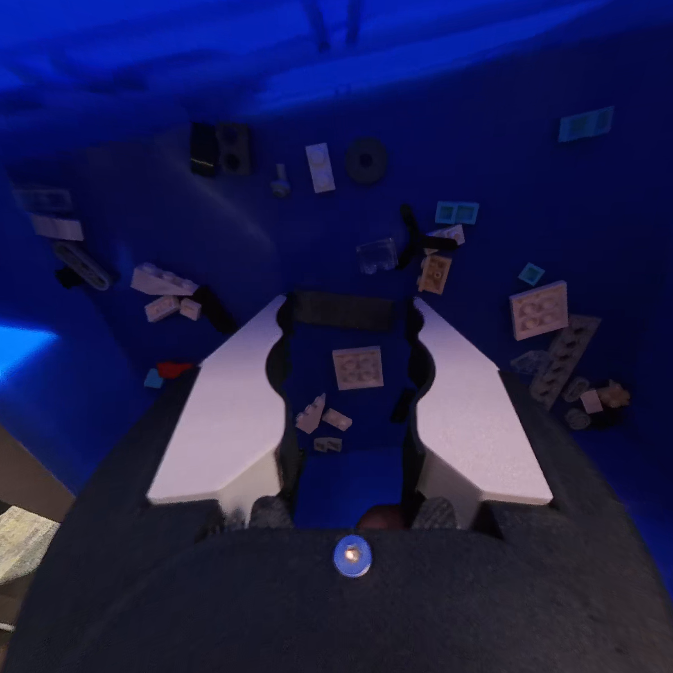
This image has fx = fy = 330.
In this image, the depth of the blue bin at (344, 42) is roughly 0.067 meters.
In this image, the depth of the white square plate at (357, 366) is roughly 0.169 meters.
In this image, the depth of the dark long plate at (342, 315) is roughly 0.154 meters.
